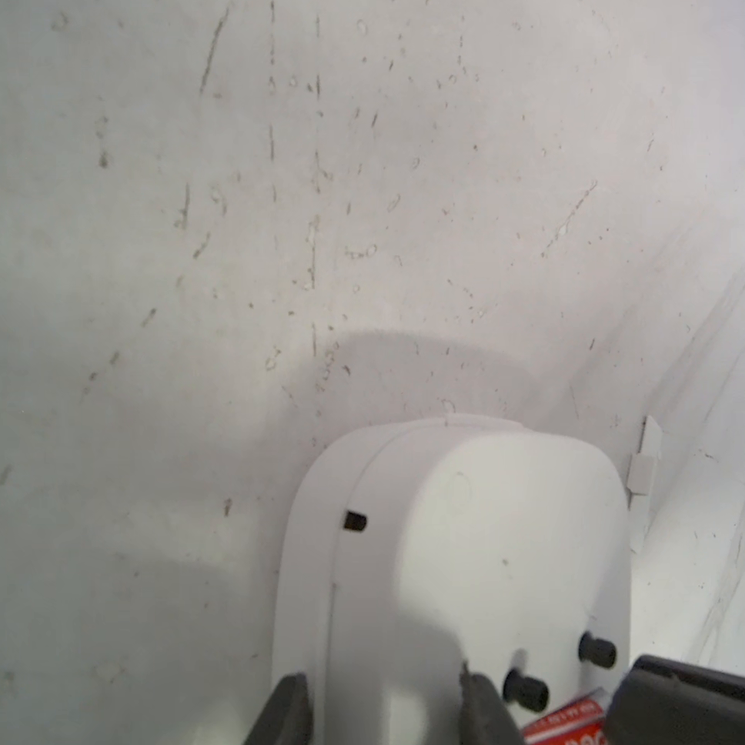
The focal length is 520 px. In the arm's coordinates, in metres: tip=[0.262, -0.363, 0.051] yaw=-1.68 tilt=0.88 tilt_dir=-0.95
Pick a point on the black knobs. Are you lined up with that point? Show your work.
Black knobs: at (525, 686)
Where the gripper would land if it went straight down: (389, 706)
Gap right in the picture ≈ 0.027 m
Gap up in the picture ≈ -0.001 m
Picture right, in the arm's axes = (cos(yaw), sin(yaw)) = (cos(-1.68), sin(-1.68)) = (-0.109, -0.994)
Picture up, in the arm's axes = (-sin(yaw), cos(yaw)) = (0.994, -0.109)
Move = gap right * picture right + gap up * picture up = 0.027 * (-0.109, -0.994) + (-0.001) * (0.994, -0.109) = (-0.004, -0.027) m
Target = tip + move = (0.262, -0.363) + (-0.004, -0.027) = (0.258, -0.390) m
Length of the move = sqrt((-0.004)^2 + (-0.027)^2) = 0.027 m
Lined up (within 0.02 m)? 0.027 >= 0.02, so no
